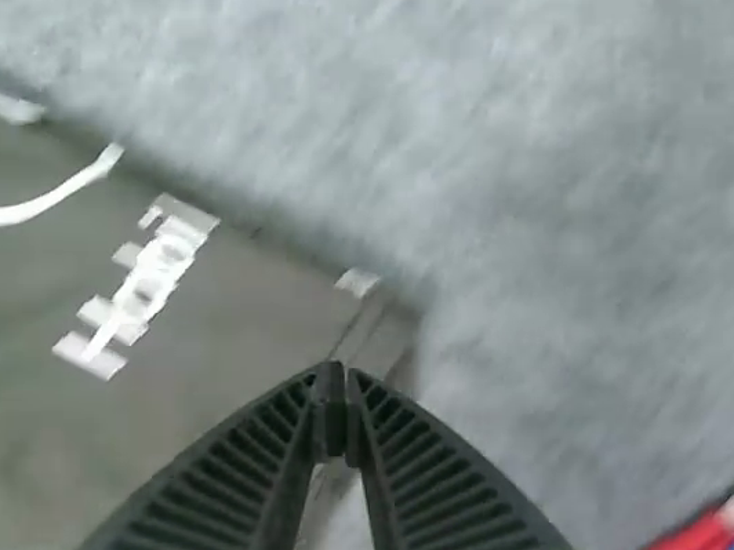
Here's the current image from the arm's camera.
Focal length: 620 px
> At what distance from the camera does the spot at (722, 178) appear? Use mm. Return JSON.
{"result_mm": 212}
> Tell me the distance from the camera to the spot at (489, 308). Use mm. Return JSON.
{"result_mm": 214}
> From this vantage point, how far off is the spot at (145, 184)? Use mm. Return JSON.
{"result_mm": 200}
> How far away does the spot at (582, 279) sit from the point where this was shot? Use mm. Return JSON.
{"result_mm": 214}
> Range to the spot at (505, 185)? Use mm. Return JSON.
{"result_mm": 208}
